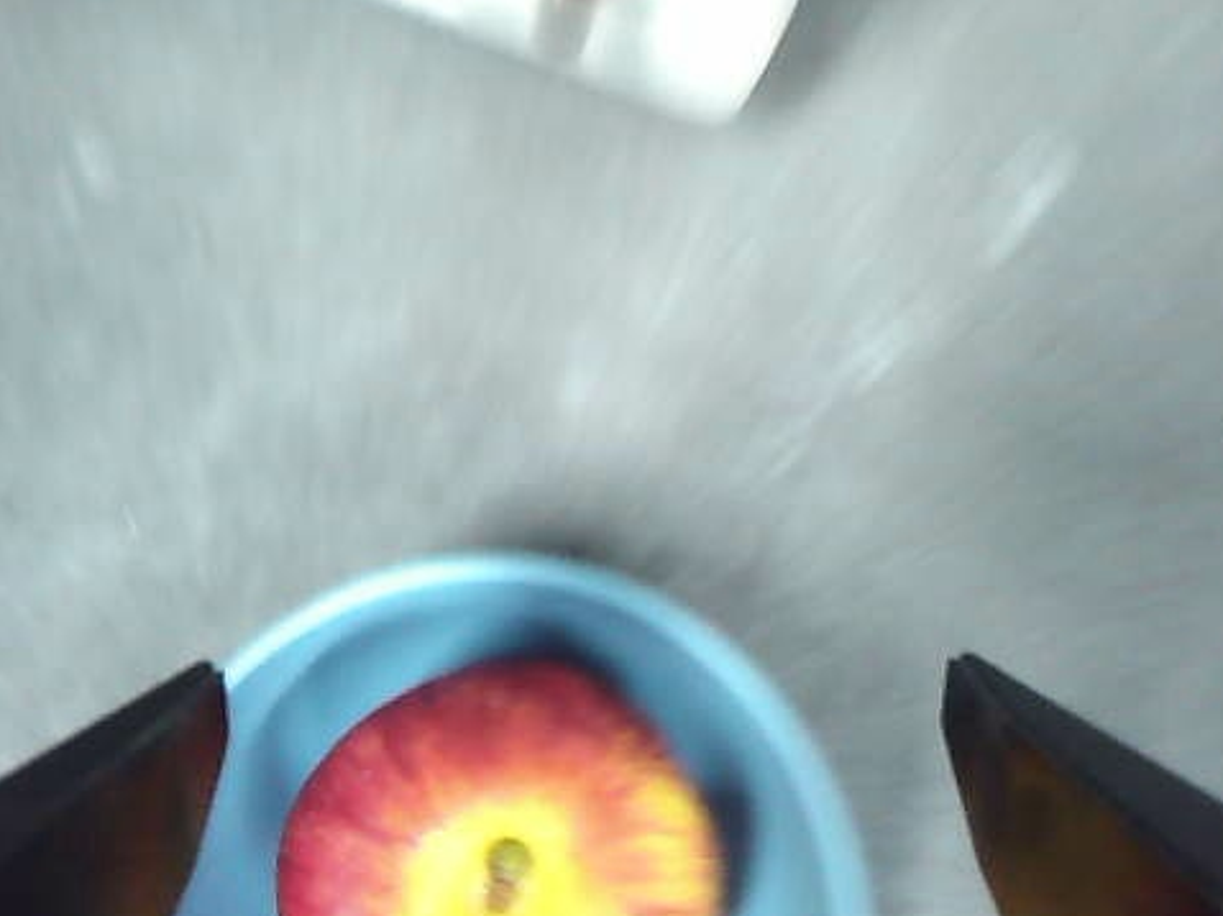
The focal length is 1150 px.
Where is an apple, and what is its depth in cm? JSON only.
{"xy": [500, 868], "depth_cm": 16.8}
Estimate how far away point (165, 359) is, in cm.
25.2
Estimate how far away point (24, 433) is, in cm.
24.8
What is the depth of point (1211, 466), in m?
0.249
